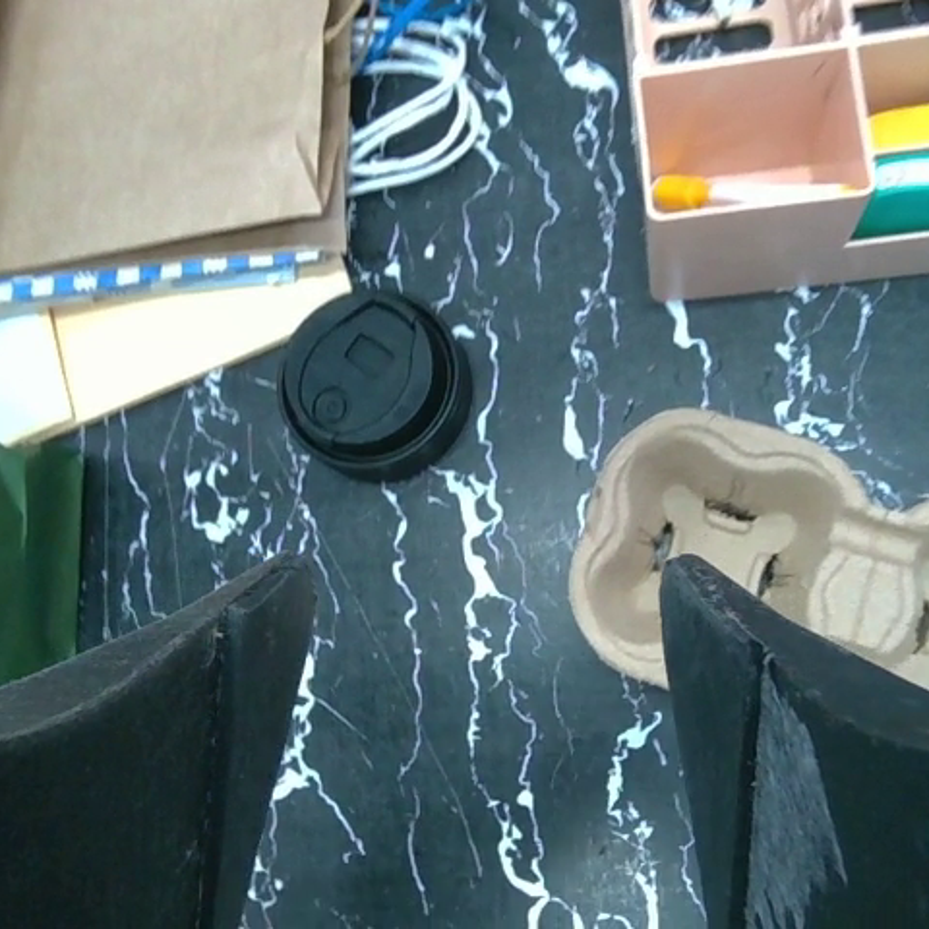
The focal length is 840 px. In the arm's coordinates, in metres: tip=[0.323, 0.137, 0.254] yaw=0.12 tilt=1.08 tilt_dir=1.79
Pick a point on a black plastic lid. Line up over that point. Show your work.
Black plastic lid: pixel (376, 368)
Spot straight below the gripper: (588, 609)
Gap right in the picture ≈ -0.096 m
Gap up in the picture ≈ 0.110 m
Picture right, in the arm's axes = (cos(yaw), sin(yaw)) = (cos(0.12), sin(0.12)) = (0.993, 0.120)
Picture up, in the arm's axes = (-sin(yaw), cos(yaw)) = (-0.120, 0.993)
Move = gap right × picture right + gap up × picture up = -0.096 × (0.993, 0.120) + 0.110 × (-0.120, 0.993) = (-0.109, 0.098) m
Goal = tip + move = (0.323, 0.137) + (-0.109, 0.098) = (0.214, 0.235) m
Distance to move = √((-0.109)² + 0.098²) = 0.147 m
Lined up already (within 0.02 m)? 0.147 ≥ 0.02, so no
